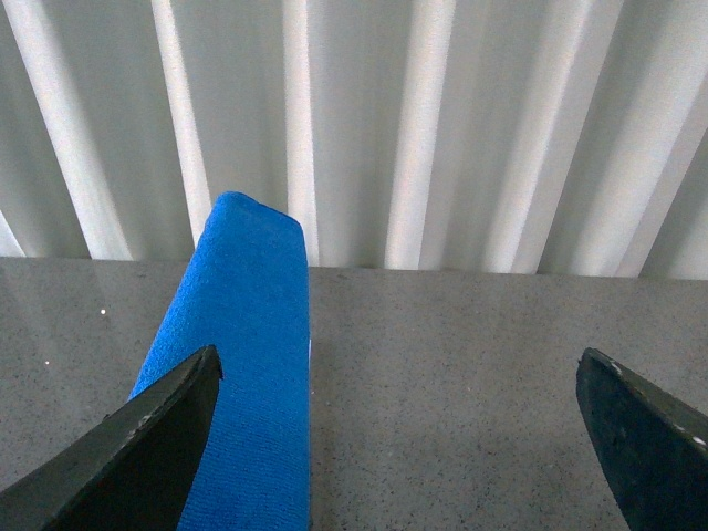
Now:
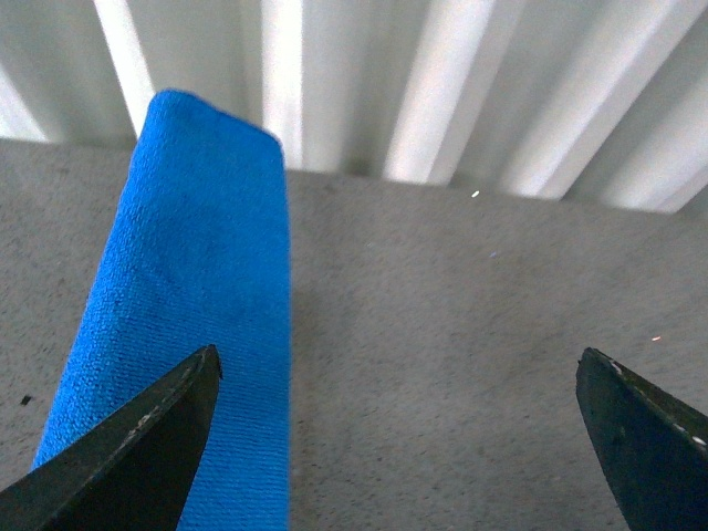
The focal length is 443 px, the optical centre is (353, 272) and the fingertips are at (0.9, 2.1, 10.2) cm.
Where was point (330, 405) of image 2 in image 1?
[346, 416]
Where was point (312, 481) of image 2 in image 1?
[333, 470]
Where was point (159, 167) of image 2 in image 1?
[219, 233]
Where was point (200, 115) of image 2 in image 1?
[247, 204]
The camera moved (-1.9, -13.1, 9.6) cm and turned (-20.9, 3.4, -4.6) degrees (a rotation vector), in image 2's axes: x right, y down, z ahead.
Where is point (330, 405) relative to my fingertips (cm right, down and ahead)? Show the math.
Same point in image 1: (346, 416)
Lens distortion: small
With the camera's turn undone = (346, 416) rotated by (20.9, -3.4, 4.6) degrees = (316, 248)
Disparity in y = 248 − 405 = -157 px
Pixels from centre = 248 − 272 = -24 px
Depth = (focal length × move down − pixels from centre × move ahead) ÷ disparity = (443 × (-13.1) − (-24) × 9.6) ÷ (-157) = (-5803.3 − (-230.4)) ÷ (-157) = -5572.9 ÷ (-157) = 35.5 cm
Right of the camera = (x − centre x) × depth ÷ focal length = (330 − 353) × 35.5 ÷ 443 = -1.8 cm
Down from the camera = (y − centre y) × depth ÷ focal length = (405 − 272) × 35.5 ÷ 443 = 10.7 cm
Offset = (right, down, depth) − fingertips = (-1.8, 10.7, 35.5) − (0.9, 2.1, 10.2) = (-2.7, 8.6, 25.3) cm
Between the fingers? no
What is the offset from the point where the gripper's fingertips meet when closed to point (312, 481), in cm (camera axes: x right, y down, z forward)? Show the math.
Same point in image 1: (333, 470)
Lens distortion: small
With the camera's turn undone = (333, 470) rotated by (20.9, -3.4, 4.6) degrees = (301, 294)
Disparity in y = 294 − 481 = -187 px
Pixels from centre = 294 − 272 = 22 px
Depth = (focal length × move down − pixels from centre × move ahead) ÷ disparity = (443 × (-13.1) − 22 × 9.6) ÷ (-187) = (-5803.3 − 211.2) ÷ (-187) = -6014.5 ÷ (-187) = 32.2 cm
Right of the camera ≈ -3.0 cm
Down from the camera ≈ 15.3 cm
Offset = (right, down, depth) − fingertips = (-3.0, 15.3, 32.2) − (0.9, 2.1, 10.2) = (-3.9, 13.2, 22.0) cm
Between the fingers? no
